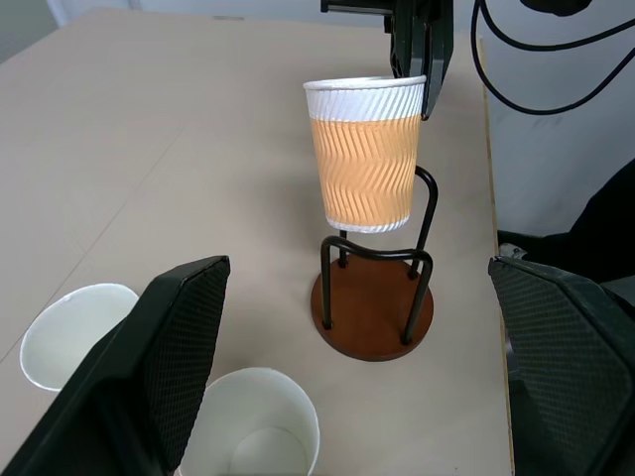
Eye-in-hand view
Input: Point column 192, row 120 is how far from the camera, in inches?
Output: 20.7
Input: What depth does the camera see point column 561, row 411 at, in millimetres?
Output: 73
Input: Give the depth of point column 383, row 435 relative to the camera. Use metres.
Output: 0.278
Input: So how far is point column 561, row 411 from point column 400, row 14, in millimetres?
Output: 223
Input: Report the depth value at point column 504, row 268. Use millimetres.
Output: 97
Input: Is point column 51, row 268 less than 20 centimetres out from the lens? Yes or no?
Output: no
